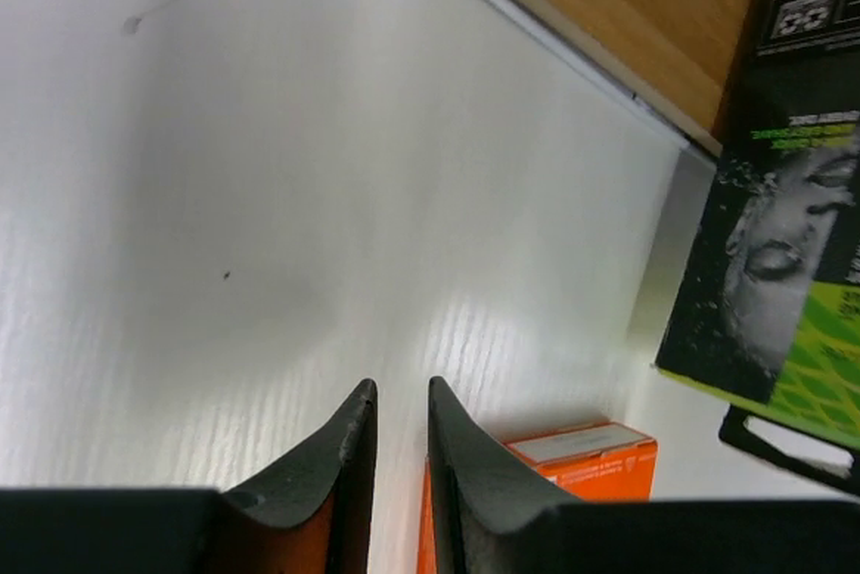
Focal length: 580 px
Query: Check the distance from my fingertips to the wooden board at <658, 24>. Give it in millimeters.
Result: ~163 mm.
